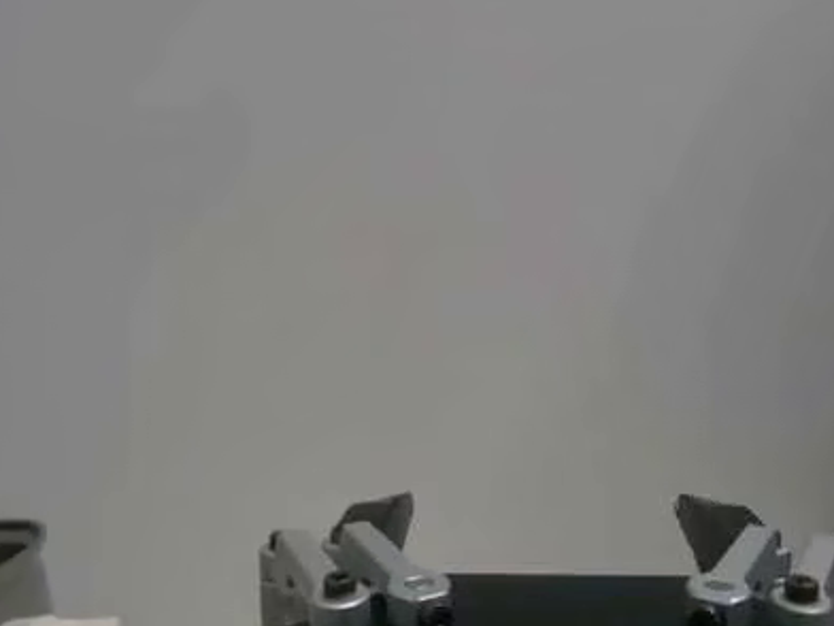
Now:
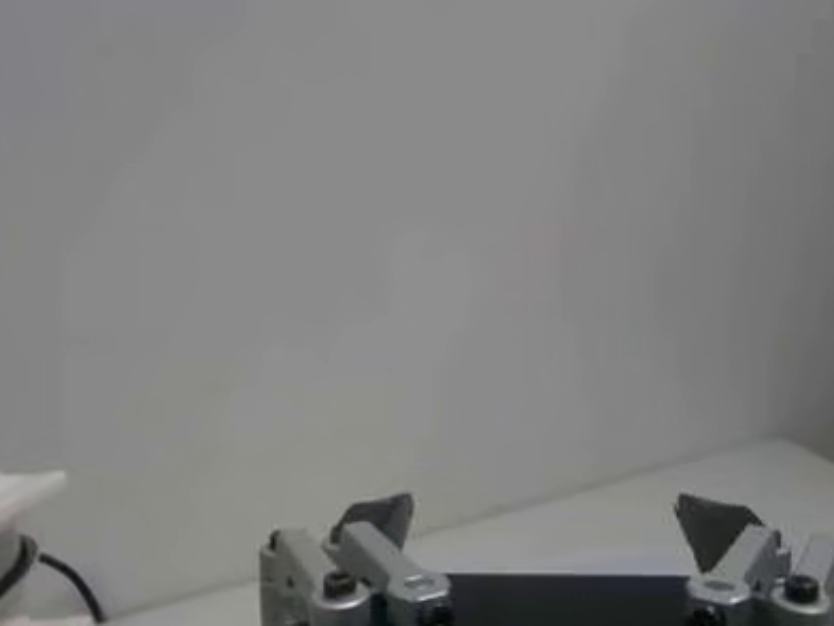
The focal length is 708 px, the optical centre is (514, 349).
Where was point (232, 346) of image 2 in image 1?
[288, 435]
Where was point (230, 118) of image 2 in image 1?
[300, 213]
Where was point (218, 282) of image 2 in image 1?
[278, 372]
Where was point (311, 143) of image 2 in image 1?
[377, 240]
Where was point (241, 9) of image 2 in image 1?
[317, 111]
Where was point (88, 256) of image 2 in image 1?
[156, 341]
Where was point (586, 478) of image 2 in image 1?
hidden
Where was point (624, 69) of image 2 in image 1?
[692, 174]
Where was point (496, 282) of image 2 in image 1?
[554, 383]
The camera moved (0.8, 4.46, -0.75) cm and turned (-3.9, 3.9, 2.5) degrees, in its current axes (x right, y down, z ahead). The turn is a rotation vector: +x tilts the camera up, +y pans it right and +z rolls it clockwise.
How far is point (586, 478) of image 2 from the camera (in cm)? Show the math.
Same point in image 1: hidden, so can't triangulate
Depth by eye ≈ 63.1 cm
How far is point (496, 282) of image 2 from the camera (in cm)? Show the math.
Same point in image 1: (554, 383)
Lens distortion: small
Corrected for the turn = (554, 383) rotated by (3.9, -3.9, -2.5) degrees = (506, 334)
Parallax in y = 334 - 282 = 52 px
Pixels from centre = 334 - 349 = -15 px
Depth = (focal length × move down - pixels from centre × move ahead) / parallax = (708 × 4.46 - (-15) × (-0.75)) / 52 = (3157.68 - 11.25) / 52 = 3146.43 / 52 = 60.5 cm
